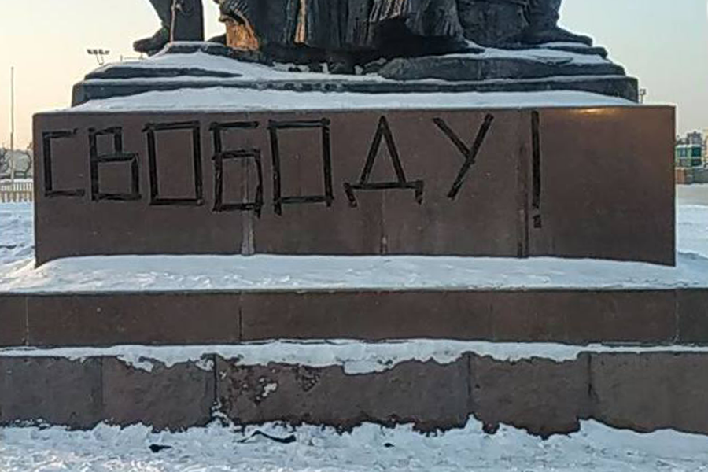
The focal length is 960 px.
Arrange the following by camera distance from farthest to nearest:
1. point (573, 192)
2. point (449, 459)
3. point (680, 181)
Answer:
point (680, 181), point (573, 192), point (449, 459)

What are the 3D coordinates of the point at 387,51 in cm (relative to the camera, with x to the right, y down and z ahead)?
(21, -117, 606)

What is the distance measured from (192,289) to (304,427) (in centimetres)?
86

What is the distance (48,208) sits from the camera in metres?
5.21

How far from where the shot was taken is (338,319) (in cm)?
463

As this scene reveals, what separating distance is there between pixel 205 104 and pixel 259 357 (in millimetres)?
1596

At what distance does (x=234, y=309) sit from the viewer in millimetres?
4609

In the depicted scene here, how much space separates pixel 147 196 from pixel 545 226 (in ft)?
7.08

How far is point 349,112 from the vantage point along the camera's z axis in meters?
5.15

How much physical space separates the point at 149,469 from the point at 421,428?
129 cm

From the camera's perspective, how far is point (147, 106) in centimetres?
534

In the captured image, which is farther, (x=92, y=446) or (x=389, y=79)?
(x=389, y=79)

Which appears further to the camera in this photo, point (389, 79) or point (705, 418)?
point (389, 79)

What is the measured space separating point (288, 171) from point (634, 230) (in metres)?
1.88

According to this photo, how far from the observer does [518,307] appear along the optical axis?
182 inches

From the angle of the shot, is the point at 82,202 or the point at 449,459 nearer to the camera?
the point at 449,459

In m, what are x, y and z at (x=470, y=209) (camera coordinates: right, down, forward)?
(0.63, -0.14, 5.14)

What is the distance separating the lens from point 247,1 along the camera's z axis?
6.29 metres

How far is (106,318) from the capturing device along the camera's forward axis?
463cm

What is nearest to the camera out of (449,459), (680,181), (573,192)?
(449,459)

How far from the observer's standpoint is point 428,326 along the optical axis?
4629 millimetres

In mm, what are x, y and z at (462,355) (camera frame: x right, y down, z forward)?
(515, 568, 4527)

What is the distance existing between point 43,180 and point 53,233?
30 centimetres
